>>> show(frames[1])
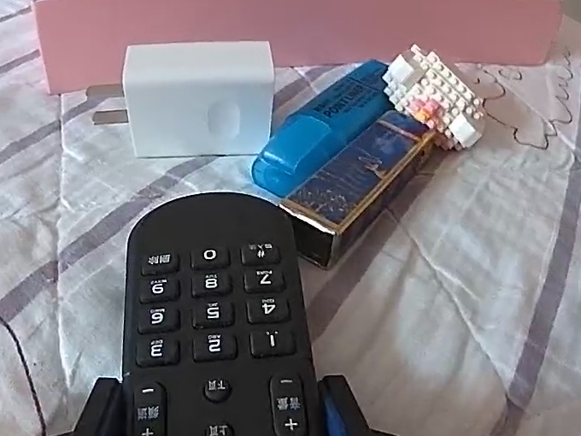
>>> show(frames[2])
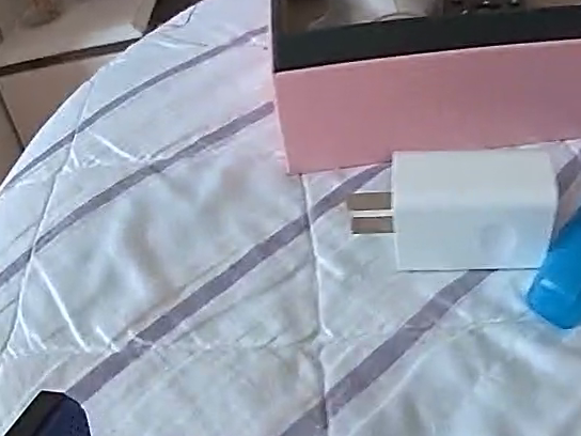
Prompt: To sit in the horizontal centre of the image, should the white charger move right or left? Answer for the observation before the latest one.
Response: Right

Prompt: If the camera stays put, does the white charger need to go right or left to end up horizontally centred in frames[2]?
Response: Left

